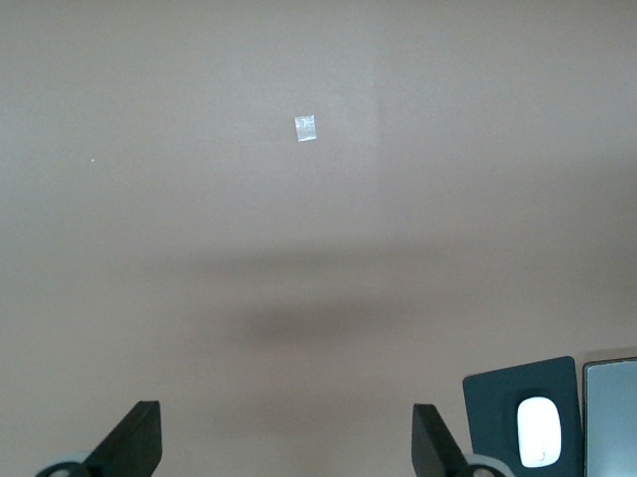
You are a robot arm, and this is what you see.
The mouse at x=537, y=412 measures 60 mm across.
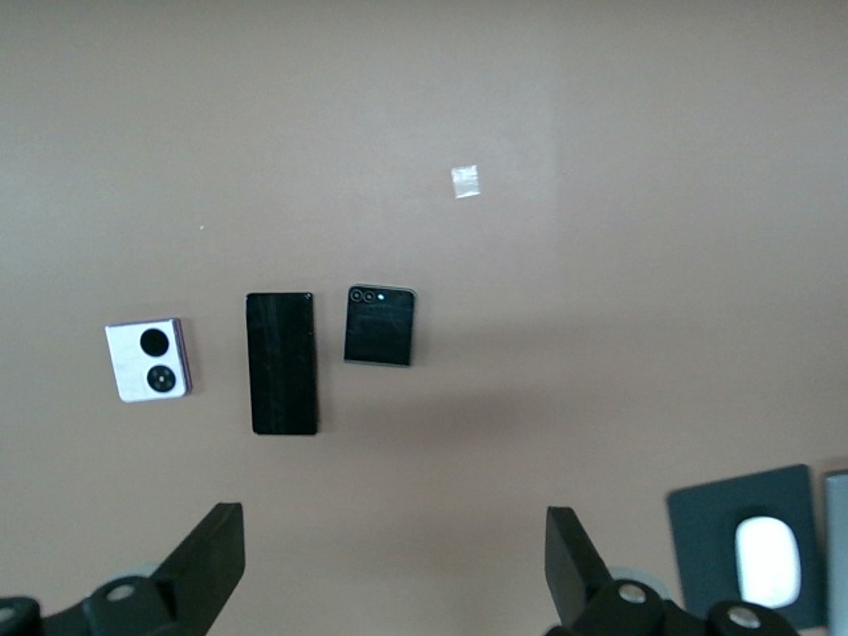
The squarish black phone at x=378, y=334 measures 69 mm across.
